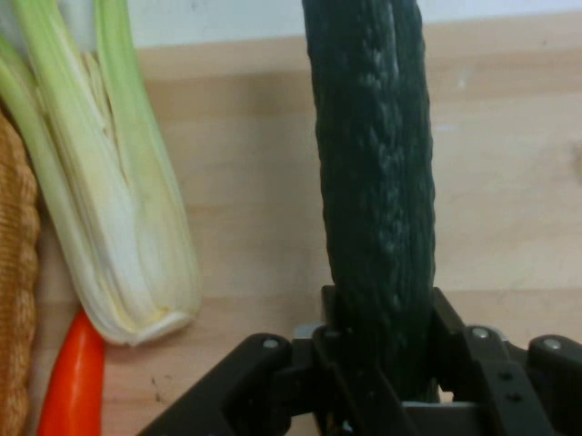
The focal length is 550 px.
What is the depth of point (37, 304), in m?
0.285
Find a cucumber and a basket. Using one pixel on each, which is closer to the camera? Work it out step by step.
Cucumber: pixel (365, 43), depth ≈ 14.5 cm
Basket: pixel (19, 215), depth ≈ 24.2 cm
Compare the depths: 14.5 < 24.2
Closer to the camera: cucumber
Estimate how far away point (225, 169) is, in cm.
28.7
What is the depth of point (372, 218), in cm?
14.9
